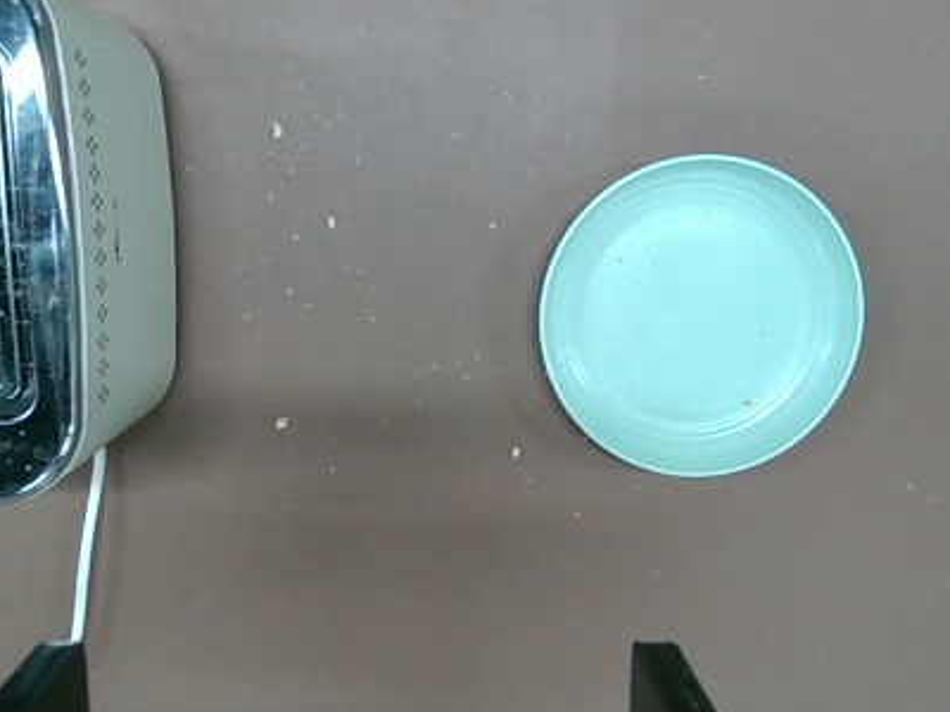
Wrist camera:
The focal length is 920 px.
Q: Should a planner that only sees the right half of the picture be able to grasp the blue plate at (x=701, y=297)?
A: yes
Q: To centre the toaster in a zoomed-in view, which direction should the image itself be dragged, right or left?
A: right
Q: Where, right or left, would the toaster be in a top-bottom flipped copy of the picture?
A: left
